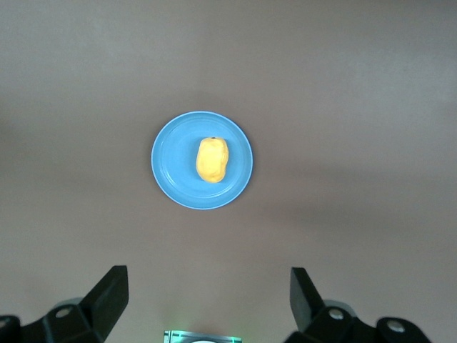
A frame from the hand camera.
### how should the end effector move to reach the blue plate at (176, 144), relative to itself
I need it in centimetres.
9.3 centimeters to the left, 7.0 centimeters up and 40.4 centimeters forward from the fingertips.

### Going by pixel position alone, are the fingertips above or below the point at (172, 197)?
In the image, the fingertips are below the point at (172, 197).

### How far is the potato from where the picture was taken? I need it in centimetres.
Approximately 52.0 centimeters.

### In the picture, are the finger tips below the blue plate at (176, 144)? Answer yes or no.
Yes.

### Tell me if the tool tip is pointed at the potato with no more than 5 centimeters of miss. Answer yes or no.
no

